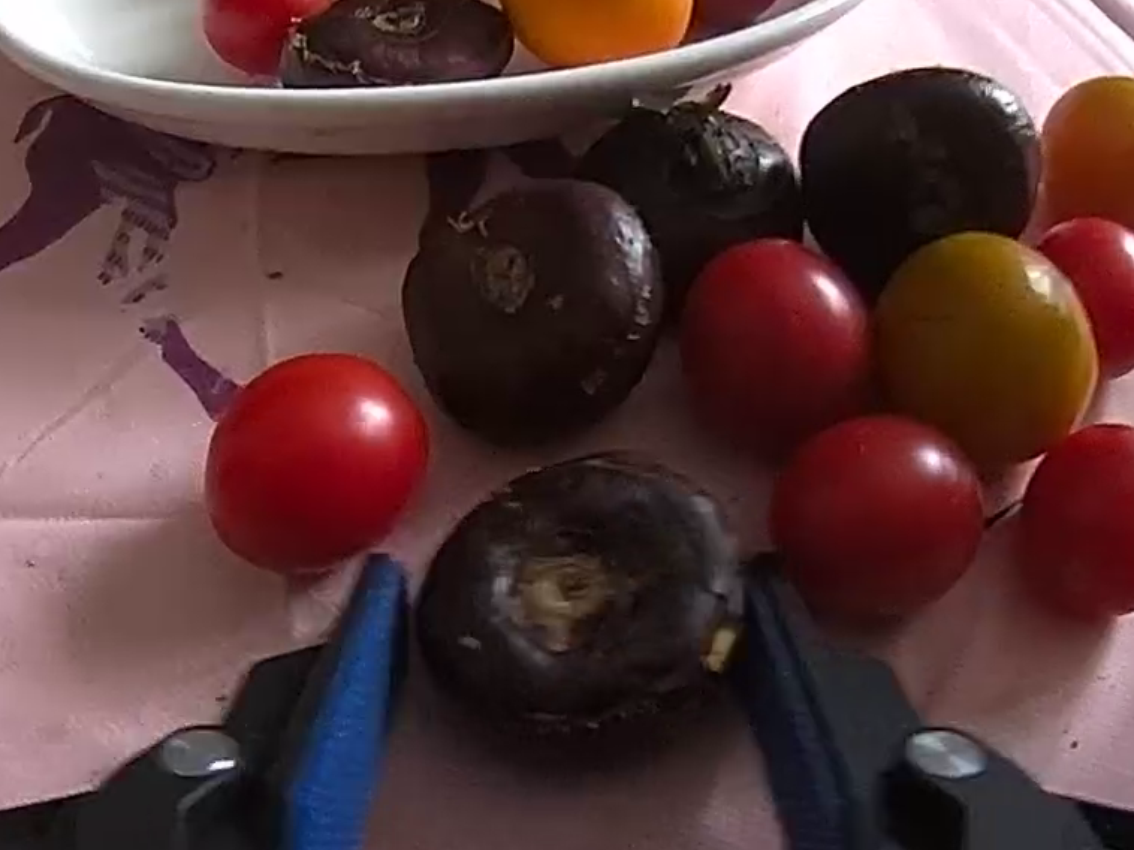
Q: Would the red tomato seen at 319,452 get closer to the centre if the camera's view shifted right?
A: no
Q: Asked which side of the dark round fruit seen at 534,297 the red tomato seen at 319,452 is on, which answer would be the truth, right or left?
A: left
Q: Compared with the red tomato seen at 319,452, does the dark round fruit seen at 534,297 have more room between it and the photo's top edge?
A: no
